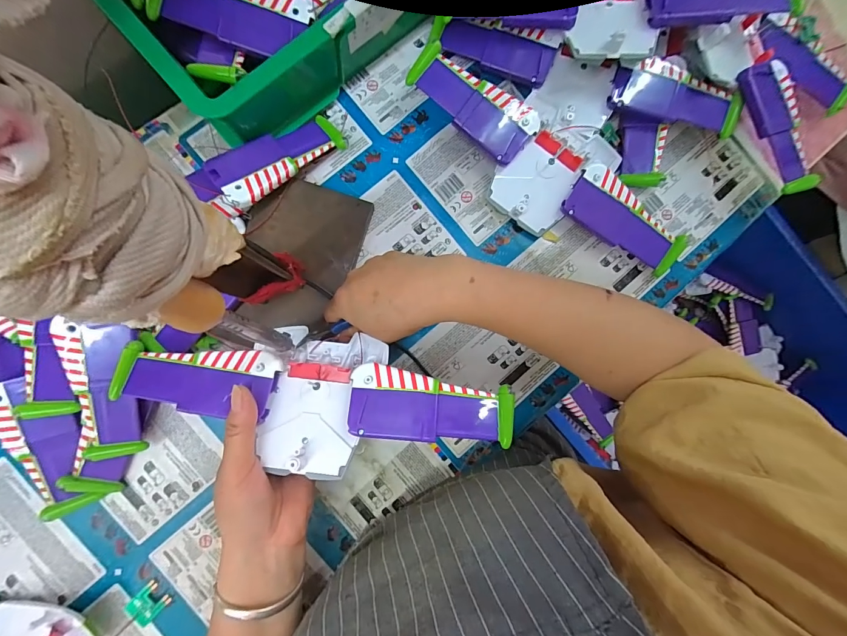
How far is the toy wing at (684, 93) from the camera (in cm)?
34.3
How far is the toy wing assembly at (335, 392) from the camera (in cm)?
28.3
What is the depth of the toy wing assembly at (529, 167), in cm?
34.0
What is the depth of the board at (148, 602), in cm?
32.0
